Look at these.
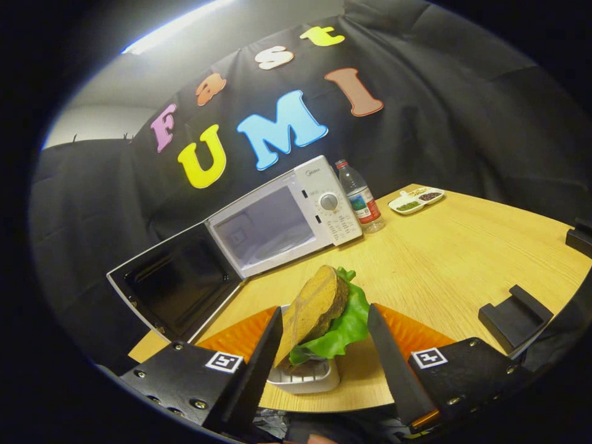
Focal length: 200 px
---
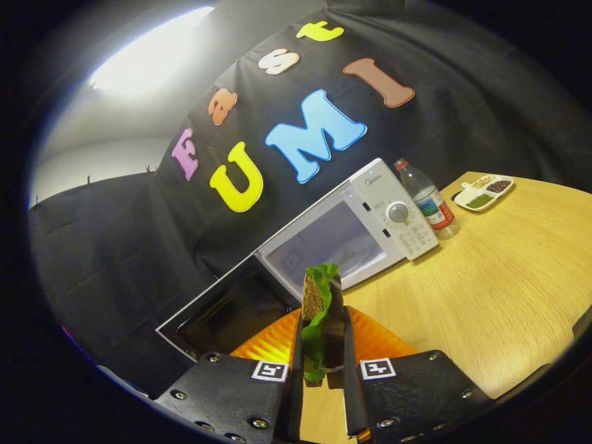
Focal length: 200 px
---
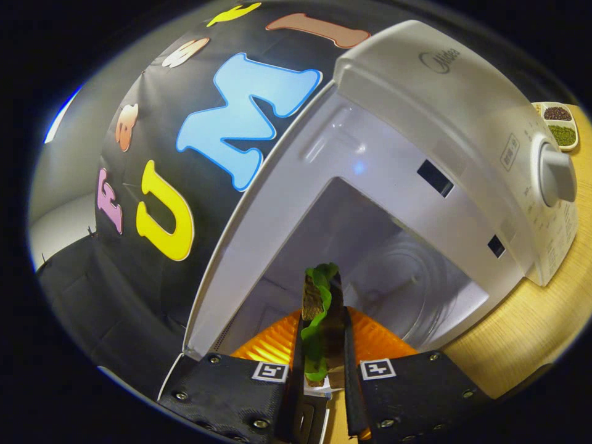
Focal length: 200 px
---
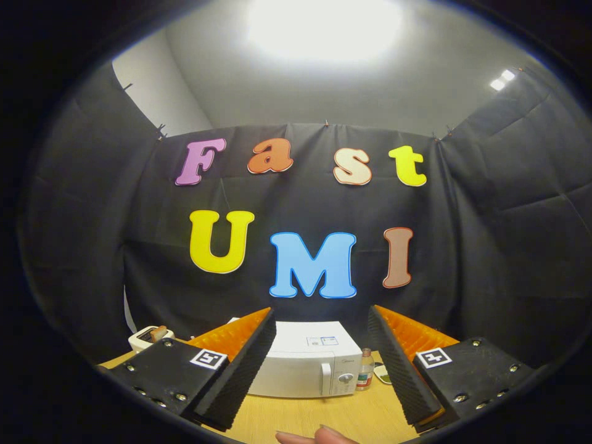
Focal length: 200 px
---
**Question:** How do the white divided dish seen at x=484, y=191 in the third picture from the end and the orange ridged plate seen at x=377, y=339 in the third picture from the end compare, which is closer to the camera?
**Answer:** the orange ridged plate

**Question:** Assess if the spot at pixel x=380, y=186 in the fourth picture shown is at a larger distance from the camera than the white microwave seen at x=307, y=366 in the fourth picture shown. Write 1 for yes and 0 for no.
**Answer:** 1

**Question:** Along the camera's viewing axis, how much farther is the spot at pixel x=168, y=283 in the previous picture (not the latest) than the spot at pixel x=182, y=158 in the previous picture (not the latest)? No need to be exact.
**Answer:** 18 cm

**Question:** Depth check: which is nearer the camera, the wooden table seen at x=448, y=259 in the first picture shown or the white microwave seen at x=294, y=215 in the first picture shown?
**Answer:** the wooden table

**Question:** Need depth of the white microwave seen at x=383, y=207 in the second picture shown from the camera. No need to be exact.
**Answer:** 35 cm

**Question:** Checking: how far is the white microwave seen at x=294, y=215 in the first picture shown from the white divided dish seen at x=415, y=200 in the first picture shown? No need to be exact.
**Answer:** 34 cm

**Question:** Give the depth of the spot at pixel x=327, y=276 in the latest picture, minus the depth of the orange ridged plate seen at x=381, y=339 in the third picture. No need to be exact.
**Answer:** 66 cm

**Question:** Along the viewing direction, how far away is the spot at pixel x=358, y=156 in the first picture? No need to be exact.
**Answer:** 73 cm

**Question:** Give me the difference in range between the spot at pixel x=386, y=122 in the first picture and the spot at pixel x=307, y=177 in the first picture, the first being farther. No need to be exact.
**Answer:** 22 cm

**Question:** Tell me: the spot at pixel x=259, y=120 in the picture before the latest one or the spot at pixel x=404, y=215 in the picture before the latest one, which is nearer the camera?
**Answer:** the spot at pixel x=404, y=215 in the picture before the latest one

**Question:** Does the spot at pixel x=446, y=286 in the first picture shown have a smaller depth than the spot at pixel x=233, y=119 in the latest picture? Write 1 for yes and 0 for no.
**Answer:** 1

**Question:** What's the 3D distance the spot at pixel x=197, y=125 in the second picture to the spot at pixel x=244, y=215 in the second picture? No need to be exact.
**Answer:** 73 cm

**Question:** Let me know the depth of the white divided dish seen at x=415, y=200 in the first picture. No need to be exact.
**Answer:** 49 cm

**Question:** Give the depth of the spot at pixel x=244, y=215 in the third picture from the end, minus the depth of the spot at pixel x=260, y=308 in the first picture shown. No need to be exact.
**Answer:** 58 cm

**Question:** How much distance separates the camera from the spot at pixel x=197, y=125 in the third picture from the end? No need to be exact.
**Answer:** 99 cm

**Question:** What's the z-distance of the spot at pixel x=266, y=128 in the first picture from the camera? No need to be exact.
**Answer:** 78 cm

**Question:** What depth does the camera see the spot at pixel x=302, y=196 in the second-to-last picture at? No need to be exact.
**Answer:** 9 cm

